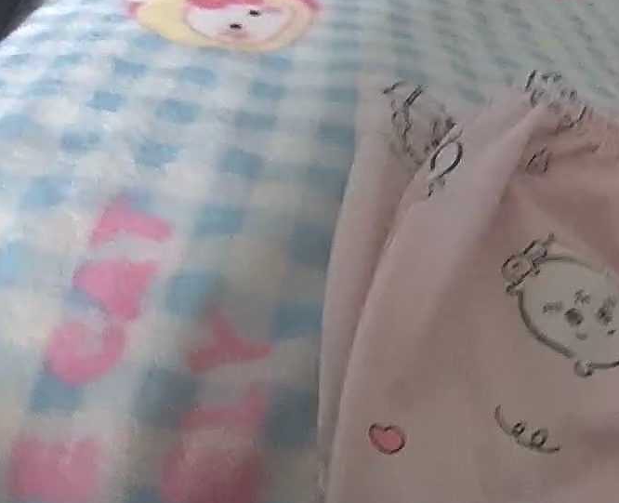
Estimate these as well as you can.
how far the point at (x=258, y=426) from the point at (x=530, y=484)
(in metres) 0.067 m
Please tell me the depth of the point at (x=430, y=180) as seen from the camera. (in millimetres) 173 mm
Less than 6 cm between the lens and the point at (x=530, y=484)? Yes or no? no
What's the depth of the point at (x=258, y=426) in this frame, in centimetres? 13.3 cm
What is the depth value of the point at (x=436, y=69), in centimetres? 27.3 cm
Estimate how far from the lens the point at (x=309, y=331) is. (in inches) 6.0 in
